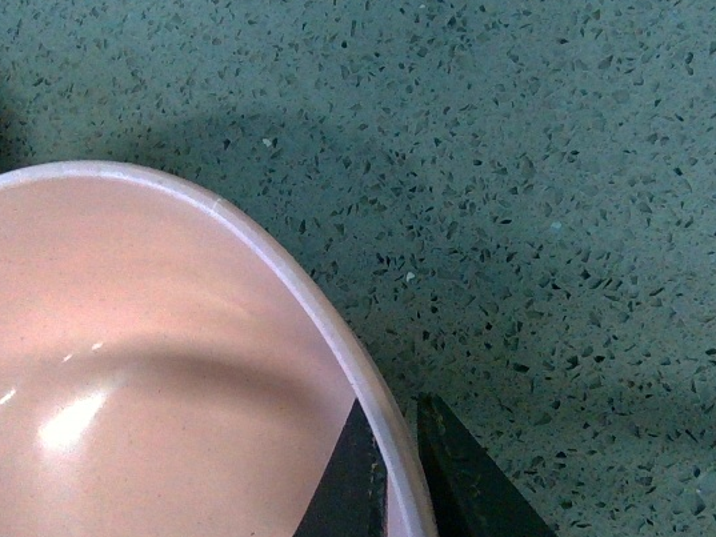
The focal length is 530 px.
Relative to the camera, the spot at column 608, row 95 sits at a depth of 4.8 inches.
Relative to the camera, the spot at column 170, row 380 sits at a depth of 5.0 inches.
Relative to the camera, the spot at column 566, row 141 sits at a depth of 4.8 inches.
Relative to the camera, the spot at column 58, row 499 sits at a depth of 5.0 inches.
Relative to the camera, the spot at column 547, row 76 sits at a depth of 4.9 inches.
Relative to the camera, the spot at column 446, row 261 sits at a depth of 4.8 inches.
